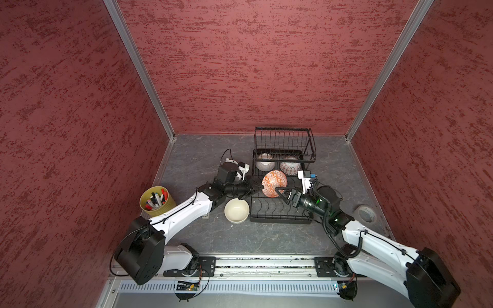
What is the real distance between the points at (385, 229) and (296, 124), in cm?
72.1
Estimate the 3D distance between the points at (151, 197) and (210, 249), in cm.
34.7
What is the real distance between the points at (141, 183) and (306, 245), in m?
0.854
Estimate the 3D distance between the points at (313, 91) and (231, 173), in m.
0.688
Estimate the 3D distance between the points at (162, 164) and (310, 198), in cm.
89.8
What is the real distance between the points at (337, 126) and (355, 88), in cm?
27.0
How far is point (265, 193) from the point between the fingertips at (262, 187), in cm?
3.1
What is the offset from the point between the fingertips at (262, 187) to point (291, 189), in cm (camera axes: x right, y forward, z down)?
9.9, -10.6, -1.1
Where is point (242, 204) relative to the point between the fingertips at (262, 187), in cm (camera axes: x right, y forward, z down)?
-9.4, 10.2, 10.2
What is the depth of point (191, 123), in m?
1.209
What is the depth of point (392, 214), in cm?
89.2
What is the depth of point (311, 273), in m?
0.741
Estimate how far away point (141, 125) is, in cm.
94.6
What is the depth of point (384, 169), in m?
0.950
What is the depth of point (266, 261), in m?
0.780
